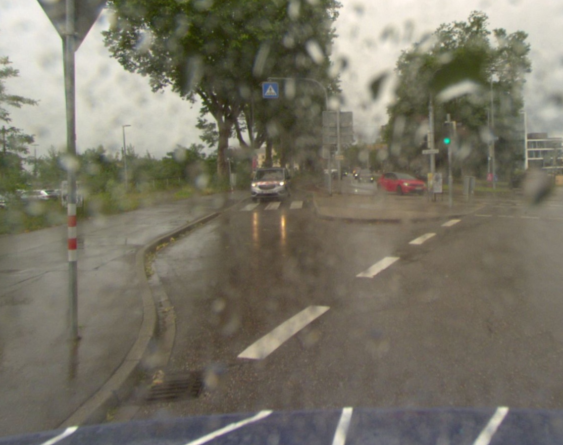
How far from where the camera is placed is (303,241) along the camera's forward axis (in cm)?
1100

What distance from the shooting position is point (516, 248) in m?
8.38

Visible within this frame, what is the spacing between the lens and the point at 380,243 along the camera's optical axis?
10.0 m

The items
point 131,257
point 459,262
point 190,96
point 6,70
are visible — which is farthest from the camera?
point 190,96

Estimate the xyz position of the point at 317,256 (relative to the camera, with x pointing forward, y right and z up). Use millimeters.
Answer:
(9028, 780, -641)

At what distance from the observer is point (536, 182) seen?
33.4m

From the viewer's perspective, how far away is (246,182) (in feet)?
134

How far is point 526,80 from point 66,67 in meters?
58.4

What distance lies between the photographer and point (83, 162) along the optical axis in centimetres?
4021

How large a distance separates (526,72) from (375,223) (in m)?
49.6

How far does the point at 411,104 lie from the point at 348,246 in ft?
199

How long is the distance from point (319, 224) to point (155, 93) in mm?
29923

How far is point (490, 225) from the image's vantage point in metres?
12.2

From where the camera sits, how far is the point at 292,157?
7875 centimetres

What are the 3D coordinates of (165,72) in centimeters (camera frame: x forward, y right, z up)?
(4145, -986, 1328)

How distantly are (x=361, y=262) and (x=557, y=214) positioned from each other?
9.27 metres

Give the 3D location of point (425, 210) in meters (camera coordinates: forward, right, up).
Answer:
(16.31, 5.38, 0.41)

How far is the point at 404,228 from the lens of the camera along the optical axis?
12324 millimetres

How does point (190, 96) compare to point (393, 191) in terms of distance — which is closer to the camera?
point (393, 191)

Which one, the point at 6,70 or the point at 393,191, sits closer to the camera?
the point at 6,70

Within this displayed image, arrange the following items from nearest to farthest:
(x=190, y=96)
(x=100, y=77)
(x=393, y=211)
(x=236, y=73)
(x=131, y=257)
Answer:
(x=100, y=77), (x=131, y=257), (x=393, y=211), (x=236, y=73), (x=190, y=96)

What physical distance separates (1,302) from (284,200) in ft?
59.4

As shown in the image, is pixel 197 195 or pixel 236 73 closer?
pixel 197 195
